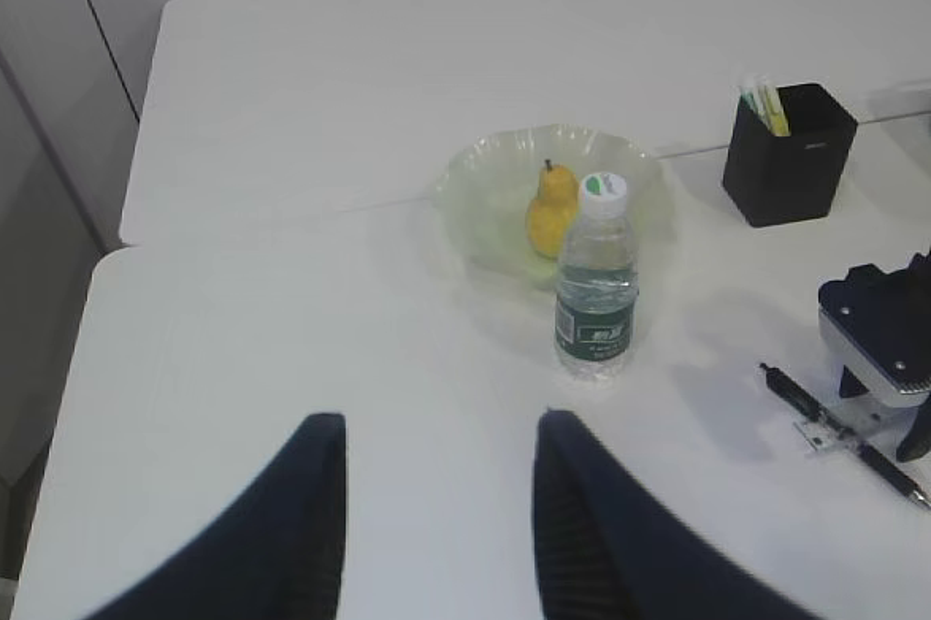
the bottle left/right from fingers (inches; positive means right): +4.6
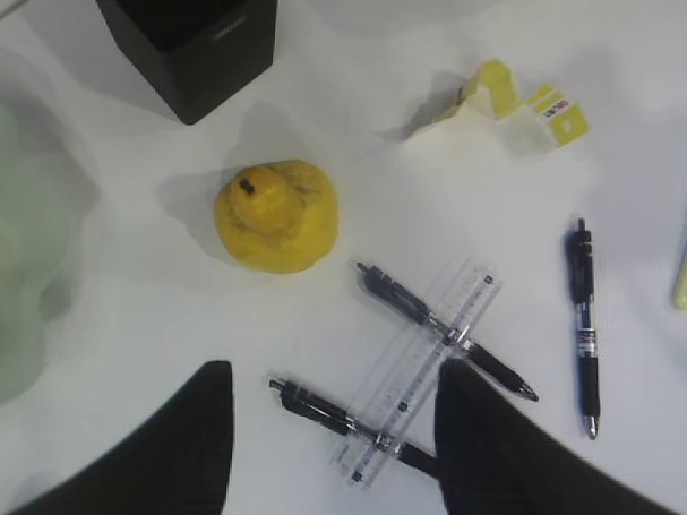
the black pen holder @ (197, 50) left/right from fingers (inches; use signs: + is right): -2.6
